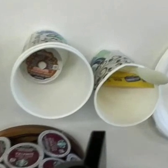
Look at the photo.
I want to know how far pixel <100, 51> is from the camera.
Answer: around 45.9 cm
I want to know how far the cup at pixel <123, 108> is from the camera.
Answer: around 41.3 cm
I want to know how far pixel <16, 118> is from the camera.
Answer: around 49.5 cm
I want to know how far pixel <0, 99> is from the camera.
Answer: around 47.9 cm
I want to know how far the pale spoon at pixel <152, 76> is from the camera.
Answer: around 36.8 cm
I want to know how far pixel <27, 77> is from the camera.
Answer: around 39.7 cm
